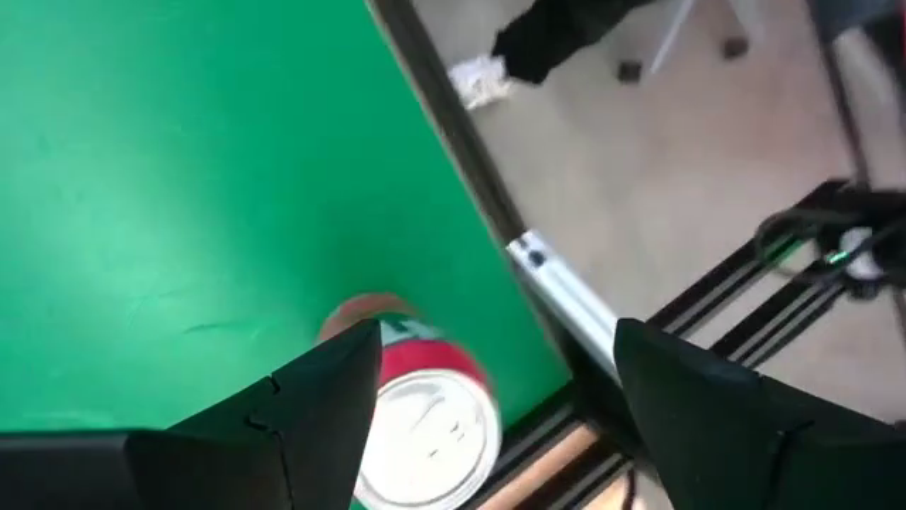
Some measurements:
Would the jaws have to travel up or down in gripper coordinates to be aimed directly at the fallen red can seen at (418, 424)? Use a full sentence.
In the tool frame, pointing straight at the fallen red can seen at (418, 424) requires the gripper to move down.
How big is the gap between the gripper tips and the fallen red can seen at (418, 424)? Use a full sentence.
The fallen red can seen at (418, 424) is located 88 millimeters from the end effector's fingertips.
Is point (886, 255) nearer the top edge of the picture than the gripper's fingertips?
Yes.
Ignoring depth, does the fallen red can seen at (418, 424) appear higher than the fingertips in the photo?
No.
